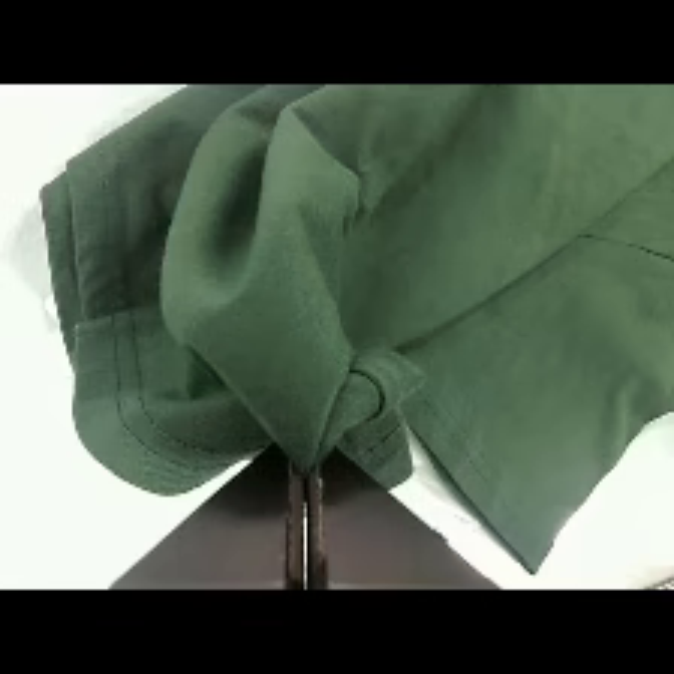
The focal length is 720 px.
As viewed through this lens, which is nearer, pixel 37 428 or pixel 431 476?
pixel 37 428

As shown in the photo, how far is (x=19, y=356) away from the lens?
0.272 meters

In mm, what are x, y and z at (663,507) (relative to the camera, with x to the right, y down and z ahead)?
(209, 95, 433)

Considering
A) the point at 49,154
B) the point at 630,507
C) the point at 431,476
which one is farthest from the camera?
the point at 630,507

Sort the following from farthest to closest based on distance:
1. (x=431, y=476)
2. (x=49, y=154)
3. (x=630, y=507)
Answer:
1. (x=630, y=507)
2. (x=431, y=476)
3. (x=49, y=154)

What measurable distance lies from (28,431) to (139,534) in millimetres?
62

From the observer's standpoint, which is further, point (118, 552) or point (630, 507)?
point (630, 507)

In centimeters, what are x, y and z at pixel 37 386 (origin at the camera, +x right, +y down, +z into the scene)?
(-10.5, 1.4, 27.5)

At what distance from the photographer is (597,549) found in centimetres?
41.3

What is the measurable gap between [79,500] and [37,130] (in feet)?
0.468

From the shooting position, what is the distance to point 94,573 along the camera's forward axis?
29.2 cm

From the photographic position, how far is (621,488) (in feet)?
1.368

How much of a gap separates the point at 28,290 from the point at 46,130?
59 mm

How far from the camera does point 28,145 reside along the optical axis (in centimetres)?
26.5

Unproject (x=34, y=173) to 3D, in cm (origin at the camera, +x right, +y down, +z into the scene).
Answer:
(-10.3, -6.5, 26.7)

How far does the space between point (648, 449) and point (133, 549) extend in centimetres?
29.8

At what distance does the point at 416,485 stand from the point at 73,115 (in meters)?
0.223

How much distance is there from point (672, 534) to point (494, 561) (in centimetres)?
13.6

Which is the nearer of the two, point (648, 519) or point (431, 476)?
point (431, 476)

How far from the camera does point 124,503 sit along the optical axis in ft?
0.967

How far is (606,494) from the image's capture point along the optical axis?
0.412 meters

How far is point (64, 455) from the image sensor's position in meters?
0.283

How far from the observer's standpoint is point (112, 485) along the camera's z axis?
0.292 m
